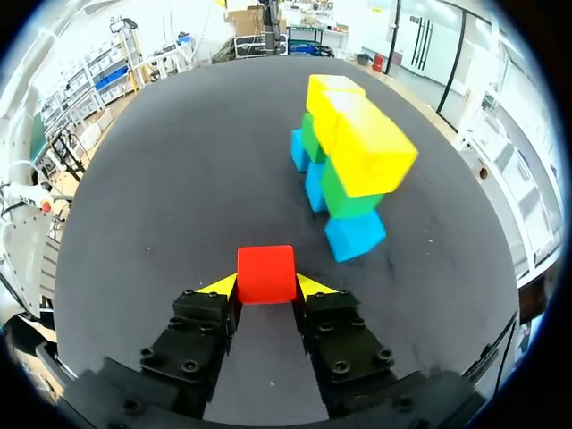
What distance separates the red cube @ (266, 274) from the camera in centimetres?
9.5 centimetres
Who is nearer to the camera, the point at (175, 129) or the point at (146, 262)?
the point at (146, 262)
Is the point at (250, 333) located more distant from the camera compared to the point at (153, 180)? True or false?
false
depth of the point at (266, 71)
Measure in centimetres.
34.1 centimetres
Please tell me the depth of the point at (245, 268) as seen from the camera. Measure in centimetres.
9.7 centimetres
